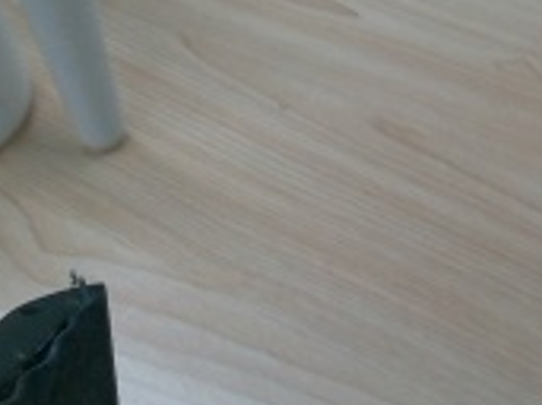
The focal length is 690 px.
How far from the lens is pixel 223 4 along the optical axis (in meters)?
0.314

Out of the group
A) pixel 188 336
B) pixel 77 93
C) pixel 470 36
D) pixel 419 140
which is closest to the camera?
pixel 188 336

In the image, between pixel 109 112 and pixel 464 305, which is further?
pixel 109 112

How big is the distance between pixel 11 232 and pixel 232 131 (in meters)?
0.086

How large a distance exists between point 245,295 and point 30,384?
153 millimetres

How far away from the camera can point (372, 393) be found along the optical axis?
0.660 feet

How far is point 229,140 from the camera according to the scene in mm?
266

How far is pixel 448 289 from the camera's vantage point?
0.221 metres

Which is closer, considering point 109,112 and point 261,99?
point 109,112

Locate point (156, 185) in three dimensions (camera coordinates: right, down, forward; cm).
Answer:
(-4.0, -0.6, 25.4)

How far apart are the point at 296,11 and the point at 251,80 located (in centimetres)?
4.7

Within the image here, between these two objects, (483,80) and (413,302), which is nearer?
(413,302)

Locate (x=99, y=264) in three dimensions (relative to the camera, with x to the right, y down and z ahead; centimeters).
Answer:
(-5.6, 2.1, 23.5)

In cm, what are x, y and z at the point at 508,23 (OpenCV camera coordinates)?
(10.4, -7.8, 30.0)

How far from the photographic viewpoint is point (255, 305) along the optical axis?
222 millimetres

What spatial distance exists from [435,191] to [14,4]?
0.190 meters

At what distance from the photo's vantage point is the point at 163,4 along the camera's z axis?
31.6cm

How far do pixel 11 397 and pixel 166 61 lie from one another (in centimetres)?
23.7

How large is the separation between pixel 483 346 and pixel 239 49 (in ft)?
0.526

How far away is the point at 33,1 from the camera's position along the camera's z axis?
210 millimetres

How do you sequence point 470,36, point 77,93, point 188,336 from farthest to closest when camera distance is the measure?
point 470,36 > point 77,93 > point 188,336

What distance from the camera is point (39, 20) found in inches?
8.50

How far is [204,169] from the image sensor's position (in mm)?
258
